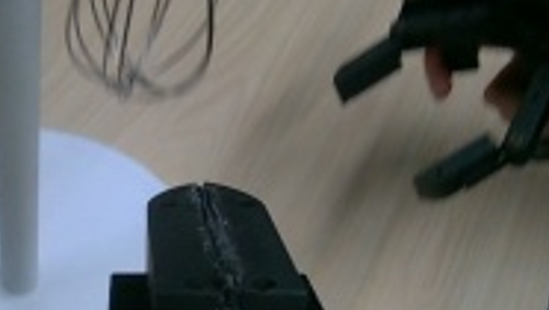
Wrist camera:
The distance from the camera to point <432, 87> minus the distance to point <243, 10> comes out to -12.2 cm.
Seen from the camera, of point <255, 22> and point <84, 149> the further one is point <255, 22>.
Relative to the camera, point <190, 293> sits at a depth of 7.9 cm.
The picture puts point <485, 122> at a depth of 51.4 cm.
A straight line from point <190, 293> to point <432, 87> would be 34.3 cm long.
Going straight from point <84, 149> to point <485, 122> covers 29.9 cm.
